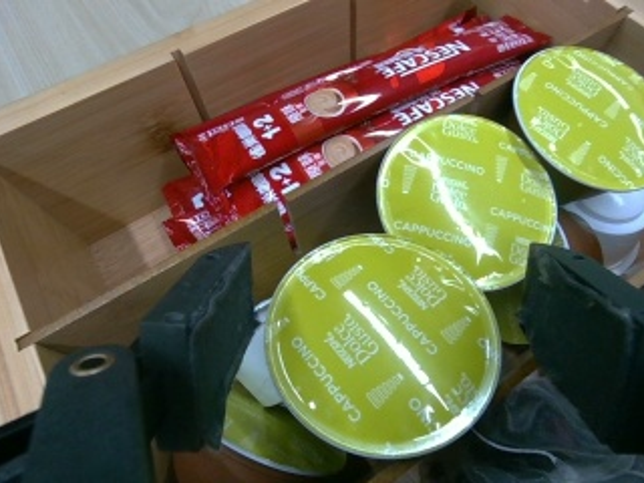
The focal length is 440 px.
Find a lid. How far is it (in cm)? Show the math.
Location: (383, 345)
Endpoints: (298, 263), (464, 429)
Size in pixels = √((464 − 298)² + (429 − 263)²) = 235 px
Real size ≈ 5.2 cm
Distance = focal length × real size / size in pixels = 440 × 5.2 / 235 = 9.7 cm
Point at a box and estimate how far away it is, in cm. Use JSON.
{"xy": [49, 172], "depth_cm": 14.9}
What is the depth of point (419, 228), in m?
0.119
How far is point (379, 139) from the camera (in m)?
0.157
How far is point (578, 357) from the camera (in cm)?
7.4
